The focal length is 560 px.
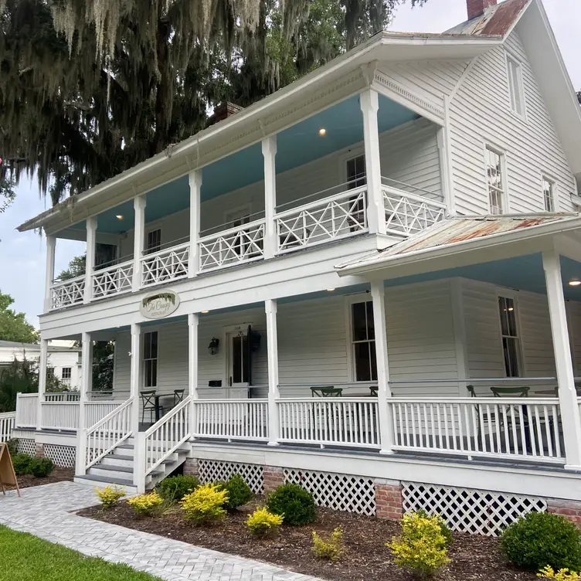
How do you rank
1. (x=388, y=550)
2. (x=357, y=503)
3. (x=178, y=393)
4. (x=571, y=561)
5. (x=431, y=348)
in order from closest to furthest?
1. (x=571, y=561)
2. (x=388, y=550)
3. (x=357, y=503)
4. (x=431, y=348)
5. (x=178, y=393)

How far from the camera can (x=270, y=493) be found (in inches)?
369

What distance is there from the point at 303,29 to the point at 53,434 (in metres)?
16.6

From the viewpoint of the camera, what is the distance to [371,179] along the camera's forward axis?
931 cm

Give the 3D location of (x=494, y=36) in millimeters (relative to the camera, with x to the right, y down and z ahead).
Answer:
(4400, -5485, 12195)

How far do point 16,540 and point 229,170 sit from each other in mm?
8816

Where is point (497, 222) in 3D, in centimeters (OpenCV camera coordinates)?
(313, -102, 854)

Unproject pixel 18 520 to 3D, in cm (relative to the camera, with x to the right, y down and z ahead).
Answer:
(-440, 372, 913)

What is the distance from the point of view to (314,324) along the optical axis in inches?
514

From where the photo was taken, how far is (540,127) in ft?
50.9

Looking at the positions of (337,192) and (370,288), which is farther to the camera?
(337,192)

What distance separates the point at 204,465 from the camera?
38.1 ft

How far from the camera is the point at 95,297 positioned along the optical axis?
1577 centimetres

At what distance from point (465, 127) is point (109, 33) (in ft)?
28.1

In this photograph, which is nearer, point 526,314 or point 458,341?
point 458,341

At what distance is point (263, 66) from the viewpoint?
18.4 meters

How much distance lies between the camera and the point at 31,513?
378 inches

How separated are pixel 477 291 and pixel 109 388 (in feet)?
66.8

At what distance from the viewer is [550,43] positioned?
1484 cm

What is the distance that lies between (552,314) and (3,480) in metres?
10.5

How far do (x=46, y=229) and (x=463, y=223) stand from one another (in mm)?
13972

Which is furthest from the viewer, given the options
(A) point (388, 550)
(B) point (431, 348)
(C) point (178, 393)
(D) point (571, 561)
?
(C) point (178, 393)

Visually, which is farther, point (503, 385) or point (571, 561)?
point (503, 385)
